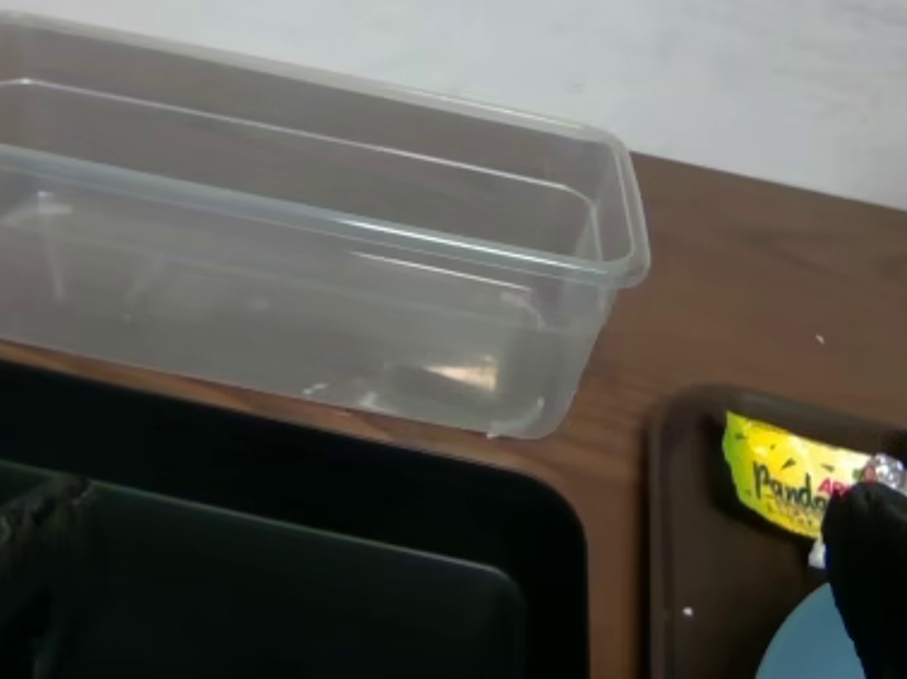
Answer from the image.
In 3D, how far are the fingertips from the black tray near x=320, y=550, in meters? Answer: 0.194 m
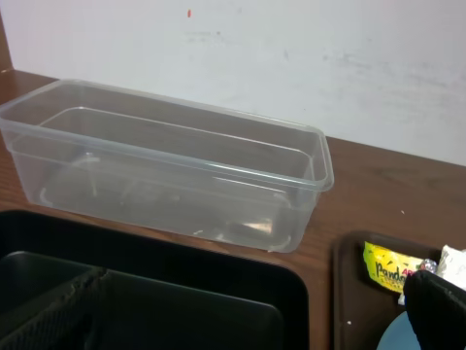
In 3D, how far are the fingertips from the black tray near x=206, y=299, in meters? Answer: 0.193 m
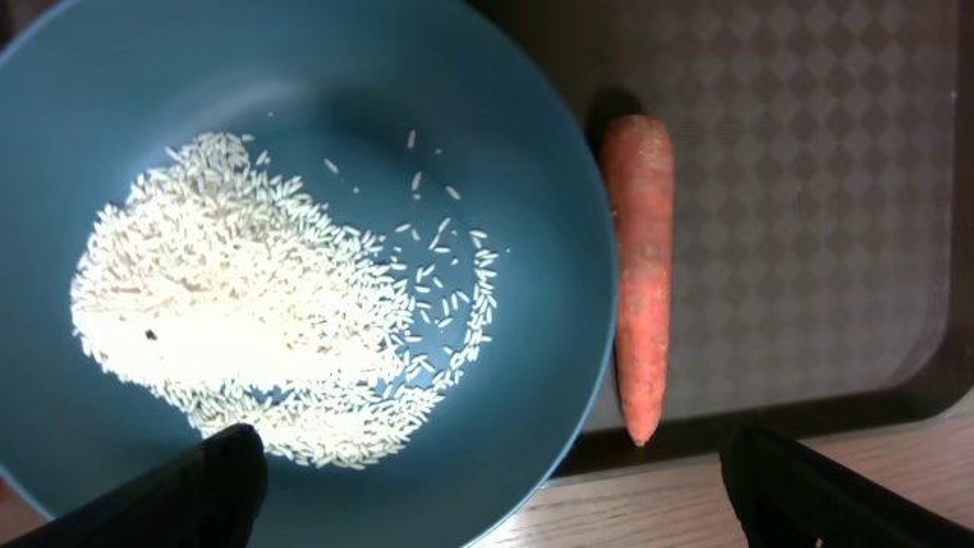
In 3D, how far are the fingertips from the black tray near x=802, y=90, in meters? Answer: 0.213 m
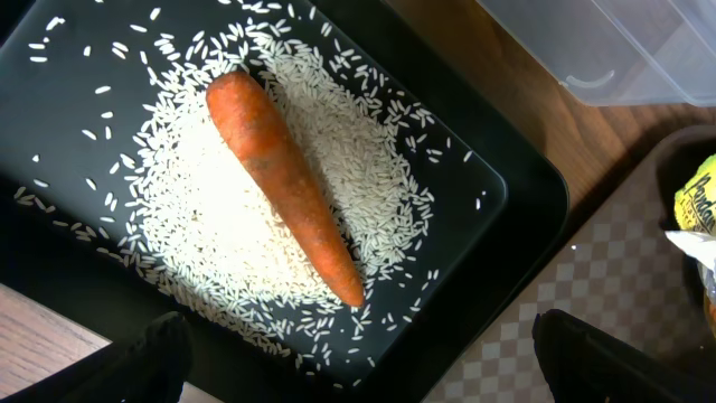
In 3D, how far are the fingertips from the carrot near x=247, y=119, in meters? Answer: 0.106 m
